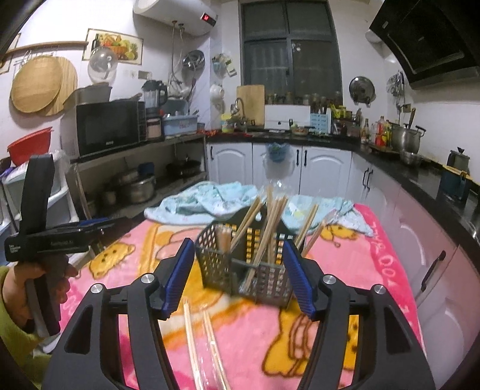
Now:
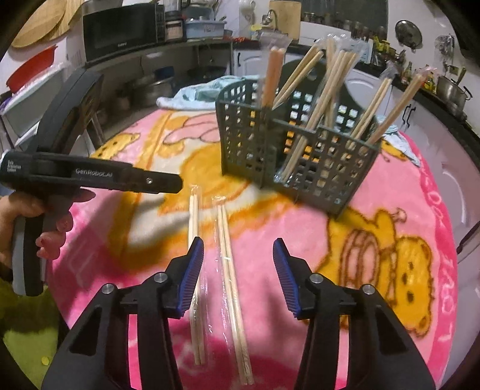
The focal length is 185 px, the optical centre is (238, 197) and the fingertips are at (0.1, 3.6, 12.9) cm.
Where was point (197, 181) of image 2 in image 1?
[187, 293]
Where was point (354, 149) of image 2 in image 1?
[284, 272]
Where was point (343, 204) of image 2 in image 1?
[288, 299]
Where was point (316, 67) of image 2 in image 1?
[261, 210]
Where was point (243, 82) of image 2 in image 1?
[212, 223]
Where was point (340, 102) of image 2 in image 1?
[279, 232]
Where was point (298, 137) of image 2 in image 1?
[249, 266]
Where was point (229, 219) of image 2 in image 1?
[211, 319]
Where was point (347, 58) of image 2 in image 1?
[280, 203]
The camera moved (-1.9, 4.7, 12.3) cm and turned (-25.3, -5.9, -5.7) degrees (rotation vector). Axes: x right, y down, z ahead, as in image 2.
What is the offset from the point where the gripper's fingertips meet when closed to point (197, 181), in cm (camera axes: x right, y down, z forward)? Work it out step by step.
In image 1: (187, 293)
Lens distortion: too large to triangulate
Depth ≈ 25.4 cm
Right of the camera = (x − centre x) × depth ÷ focal length = (197 − 238) × 25.4 ÷ 185 = -5.6 cm
Down from the camera = (y − centre y) × depth ÷ focal length = (181 − 197) × 25.4 ÷ 185 = -2.2 cm
Offset = (right, down, depth) − fingertips = (-5.6, -2.2, 25.4) − (0.1, 3.6, 12.9) = (-5.7, -5.8, 12.5) cm
Between the fingers? no
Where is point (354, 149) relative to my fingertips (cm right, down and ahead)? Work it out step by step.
In image 1: (284, 272)
Lens distortion: too large to triangulate
Depth ≈ 14.3 cm
Right of the camera ≈ 10.8 cm
Down from the camera ≈ -4.4 cm
Offset = (right, down, depth) − fingertips = (10.8, -4.4, 14.3) − (0.1, 3.6, 12.9) = (10.7, -8.0, 1.4) cm
Between the fingers? no
